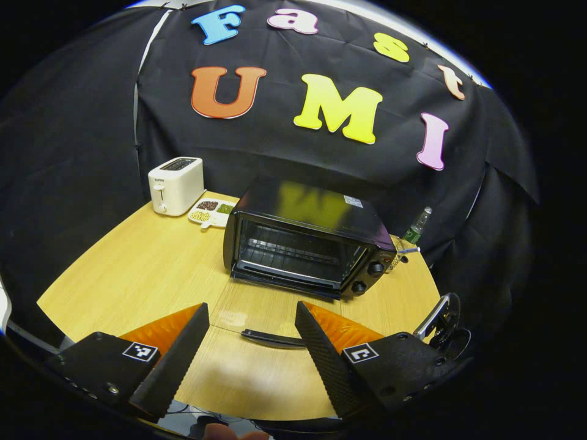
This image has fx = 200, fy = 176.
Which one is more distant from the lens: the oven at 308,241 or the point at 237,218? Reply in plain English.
Of the two, the oven at 308,241 and the point at 237,218, the farther is the oven at 308,241.

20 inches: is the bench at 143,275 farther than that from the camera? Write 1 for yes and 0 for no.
0

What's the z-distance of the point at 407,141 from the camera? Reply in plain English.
The z-distance from the camera to the point at 407,141 is 26.2 inches.

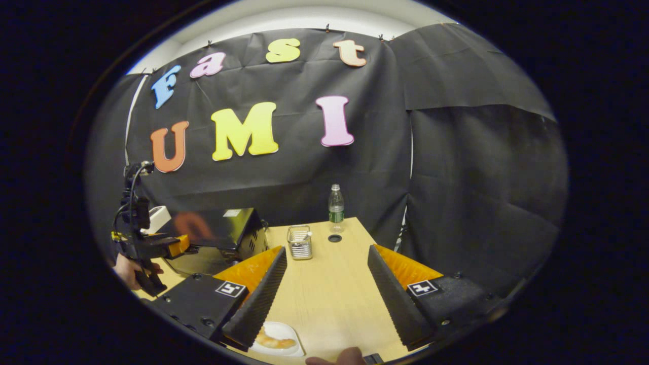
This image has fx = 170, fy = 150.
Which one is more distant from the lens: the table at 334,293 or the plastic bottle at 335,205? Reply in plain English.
Of the two, the table at 334,293 and the plastic bottle at 335,205, the farther is the plastic bottle.

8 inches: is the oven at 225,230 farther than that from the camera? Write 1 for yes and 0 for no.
1

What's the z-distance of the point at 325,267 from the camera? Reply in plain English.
The z-distance from the camera to the point at 325,267 is 18.1 inches.

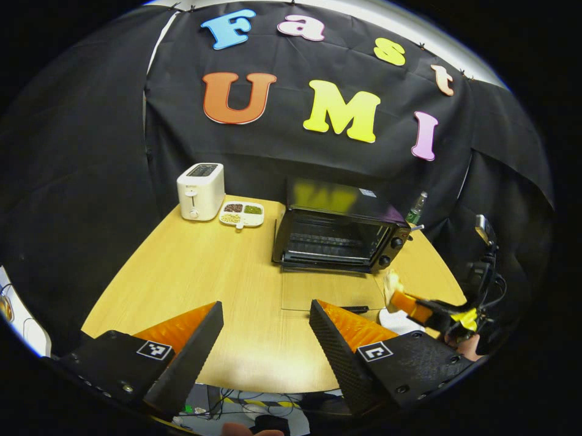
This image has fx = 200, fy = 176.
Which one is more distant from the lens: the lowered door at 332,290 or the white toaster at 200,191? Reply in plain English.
Of the two, the lowered door at 332,290 and the white toaster at 200,191, the farther is the white toaster.

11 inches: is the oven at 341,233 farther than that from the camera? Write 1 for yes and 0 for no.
1

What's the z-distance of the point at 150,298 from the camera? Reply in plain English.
The z-distance from the camera to the point at 150,298 is 11.7 inches.

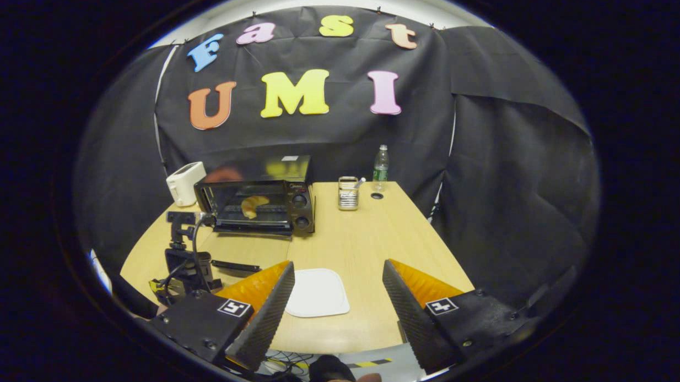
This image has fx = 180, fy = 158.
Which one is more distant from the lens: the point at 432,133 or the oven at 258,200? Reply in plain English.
Of the two, the point at 432,133 and the oven at 258,200, the farther is the point at 432,133.

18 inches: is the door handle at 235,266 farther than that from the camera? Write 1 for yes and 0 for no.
0

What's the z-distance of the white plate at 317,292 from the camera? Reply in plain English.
The z-distance from the camera to the white plate at 317,292 is 12.8 inches.

